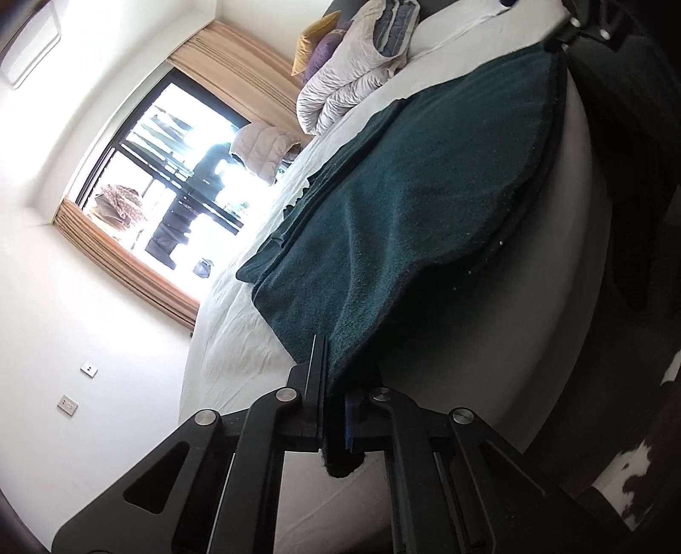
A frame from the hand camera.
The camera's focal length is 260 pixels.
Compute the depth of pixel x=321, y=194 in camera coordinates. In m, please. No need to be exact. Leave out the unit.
0.4
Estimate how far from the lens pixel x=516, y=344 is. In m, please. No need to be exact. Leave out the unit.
0.1
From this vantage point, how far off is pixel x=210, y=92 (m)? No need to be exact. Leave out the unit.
2.0
